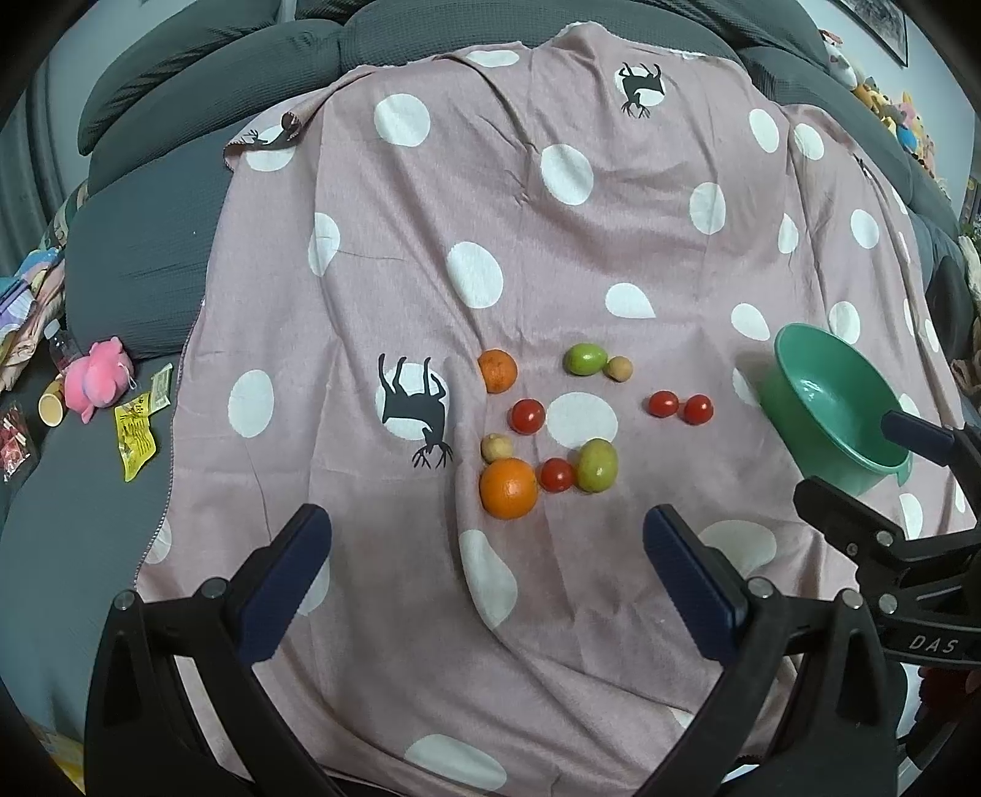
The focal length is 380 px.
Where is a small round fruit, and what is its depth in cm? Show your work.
Pixel: (509, 488)
Edges: (503, 459), (513, 518)
Size in the image = √((513 - 503)² + (518 - 459)²) = 60 px
True size ≈ 4.4 cm
Distance = focal length · true size / size in the image = 380 · 4.4 / 60 = 27.9 cm
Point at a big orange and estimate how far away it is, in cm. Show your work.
Pixel: (498, 369)
Edges: (492, 349), (506, 390)
Size in the image = √((506 - 492)² + (390 - 349)²) = 43 px
True size ≈ 4.1 cm
Distance = focal length · true size / size in the image = 380 · 4.1 / 43 = 36.2 cm
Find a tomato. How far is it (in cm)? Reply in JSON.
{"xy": [526, 416], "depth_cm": 32.4}
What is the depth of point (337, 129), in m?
0.315
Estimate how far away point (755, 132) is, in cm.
31.5
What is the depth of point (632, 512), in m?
0.273
